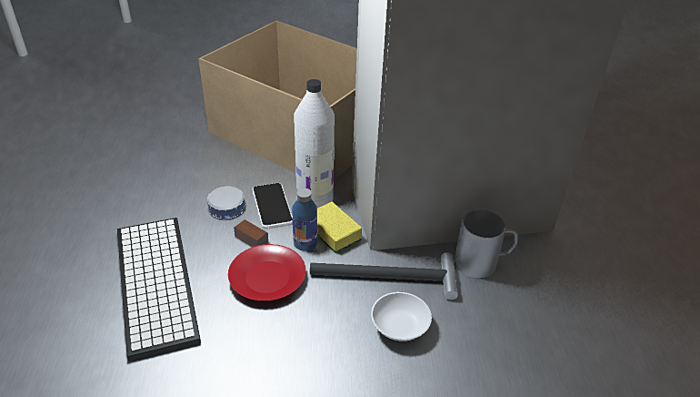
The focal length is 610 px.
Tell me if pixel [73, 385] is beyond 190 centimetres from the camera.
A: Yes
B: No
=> B
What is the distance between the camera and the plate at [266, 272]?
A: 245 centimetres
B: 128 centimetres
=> B
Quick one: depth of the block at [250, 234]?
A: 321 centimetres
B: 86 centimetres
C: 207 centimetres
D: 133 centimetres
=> D
